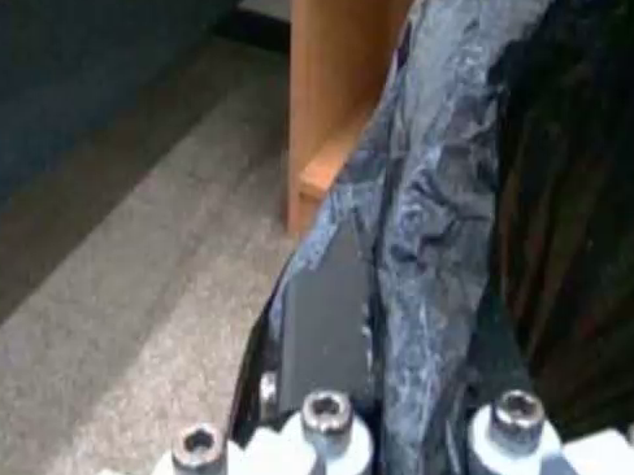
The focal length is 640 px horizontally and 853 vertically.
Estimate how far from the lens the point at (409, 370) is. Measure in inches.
3.7 in from the camera.

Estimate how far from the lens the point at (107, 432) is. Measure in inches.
24.0 in from the camera.

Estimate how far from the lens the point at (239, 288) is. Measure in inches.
29.7 in from the camera.

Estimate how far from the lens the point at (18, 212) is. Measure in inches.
32.4 in from the camera.

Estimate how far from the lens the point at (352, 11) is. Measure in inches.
32.1 in from the camera.

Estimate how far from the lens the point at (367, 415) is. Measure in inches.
3.8 in from the camera.

